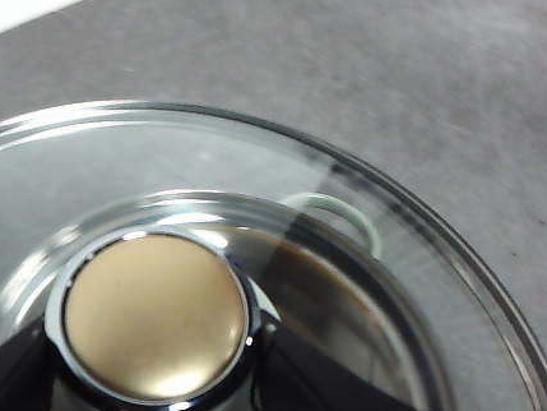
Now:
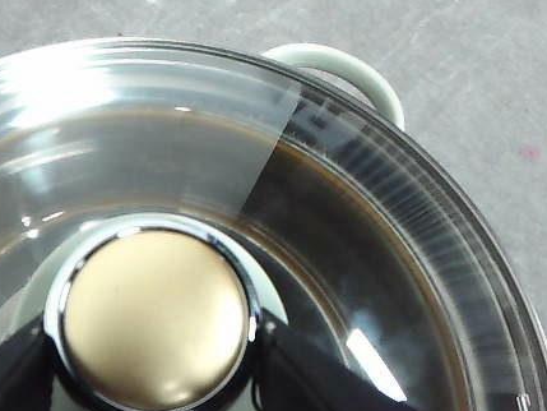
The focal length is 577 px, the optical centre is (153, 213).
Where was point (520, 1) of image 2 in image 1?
[477, 166]
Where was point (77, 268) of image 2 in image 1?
moved
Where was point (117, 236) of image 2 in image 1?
moved
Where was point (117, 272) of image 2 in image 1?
moved
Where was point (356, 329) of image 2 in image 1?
hidden
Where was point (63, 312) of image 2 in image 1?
moved
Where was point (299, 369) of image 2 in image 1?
on the gripper
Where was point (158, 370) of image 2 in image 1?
moved
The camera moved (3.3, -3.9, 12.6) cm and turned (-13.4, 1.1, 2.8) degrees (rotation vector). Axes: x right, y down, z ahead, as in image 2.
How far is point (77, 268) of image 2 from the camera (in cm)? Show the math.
Match in image 1: it moved, so can't triangulate
Depth by eye ≈ 11.6 cm
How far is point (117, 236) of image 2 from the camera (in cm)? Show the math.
Match in image 1: it moved, so can't triangulate
Depth by eye ≈ 11.9 cm
